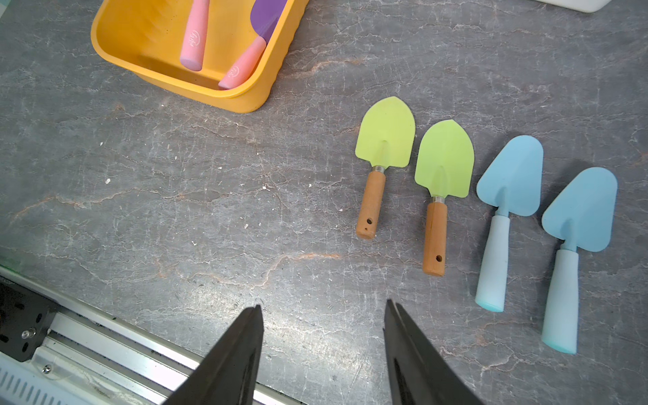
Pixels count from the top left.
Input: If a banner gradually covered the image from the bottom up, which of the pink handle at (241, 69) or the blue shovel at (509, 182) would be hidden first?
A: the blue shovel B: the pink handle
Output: A
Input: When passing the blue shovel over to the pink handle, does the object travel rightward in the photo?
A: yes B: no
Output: B
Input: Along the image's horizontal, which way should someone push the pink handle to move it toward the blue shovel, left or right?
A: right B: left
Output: A
